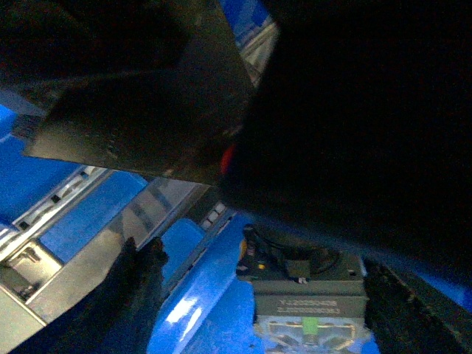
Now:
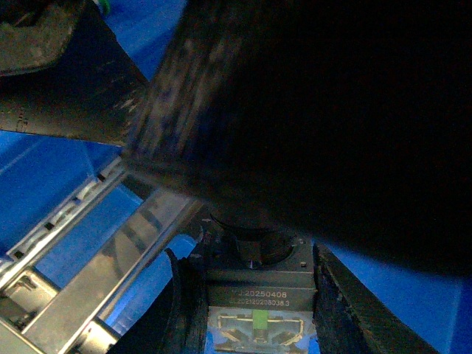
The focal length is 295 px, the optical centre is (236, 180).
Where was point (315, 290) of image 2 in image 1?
on the gripper
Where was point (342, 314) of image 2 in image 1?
on the gripper
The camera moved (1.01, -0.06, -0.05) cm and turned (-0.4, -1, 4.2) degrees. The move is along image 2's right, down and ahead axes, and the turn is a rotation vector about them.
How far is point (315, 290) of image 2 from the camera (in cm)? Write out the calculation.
In image 1: it moves with the camera, so can't triangulate
Depth ≈ 8.4 cm
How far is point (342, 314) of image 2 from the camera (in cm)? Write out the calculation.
In image 1: it moves with the camera, so can't triangulate
Depth ≈ 6.9 cm
